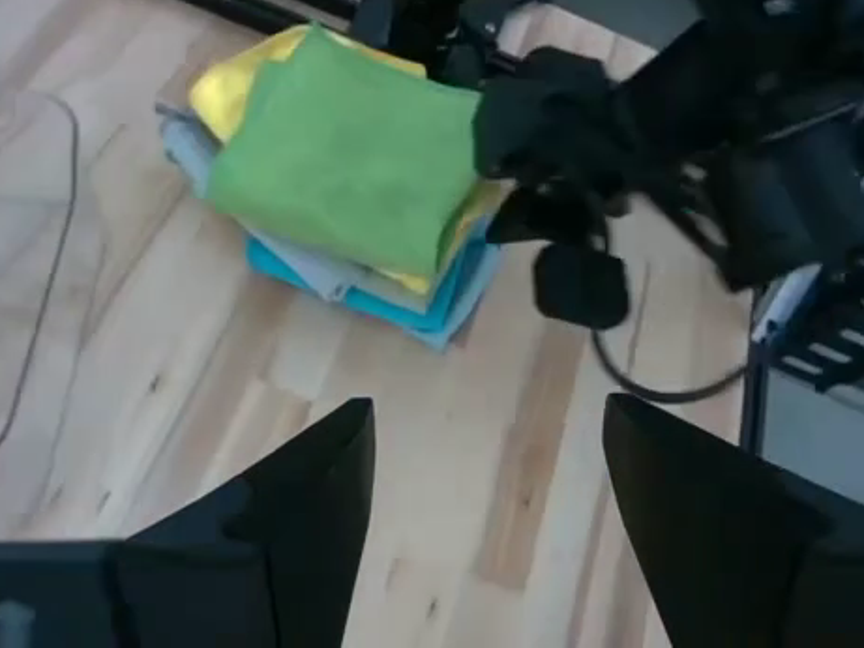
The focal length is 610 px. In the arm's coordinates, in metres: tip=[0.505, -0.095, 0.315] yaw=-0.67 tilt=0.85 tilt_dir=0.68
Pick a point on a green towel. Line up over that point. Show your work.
Green towel: at (343, 167)
Where the gripper would land: (331, 567)
Error right in the image ≈ -0.019 m
Error up in the image ≈ 0.222 m
Image right, in the arm's axes = (cos(yaw), sin(yaw)) = (cos(-0.67), sin(-0.67)) = (0.784, -0.621)
Image up, in the arm's axes = (-sin(yaw), cos(yaw)) = (0.621, 0.784)
Move = error right × image right + error up × image up = -0.019 × (0.784, -0.621) + 0.222 × (0.621, 0.784) = (0.123, 0.186) m
New position = tip + move = (0.505, -0.095) + (0.123, 0.186) = (0.628, 0.091) m
Length of the move = √(0.123² + 0.186²) = 0.223 m
Lined up to begin with (within 0.02 m)? 0.223 ≥ 0.02, so no
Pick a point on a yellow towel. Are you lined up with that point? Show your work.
Yellow towel: at (220, 92)
Where the gripper would land: (331, 567)
Error right in the image ≈ -0.101 m
Error up in the image ≈ 0.275 m
Image right, in the arm's axes = (cos(yaw), sin(yaw)) = (cos(-0.67), sin(-0.67)) = (0.784, -0.621)
Image up, in the arm's axes = (-sin(yaw), cos(yaw)) = (0.621, 0.784)
Move = error right × image right + error up × image up = -0.101 × (0.784, -0.621) + 0.275 × (0.621, 0.784) = (0.092, 0.278) m
New position = tip + move = (0.505, -0.095) + (0.092, 0.278) = (0.597, 0.183) m
Length of the move = √(0.092² + 0.278²) = 0.293 m
Lined up (within 0.02 m)? 0.293 ≥ 0.02, so no
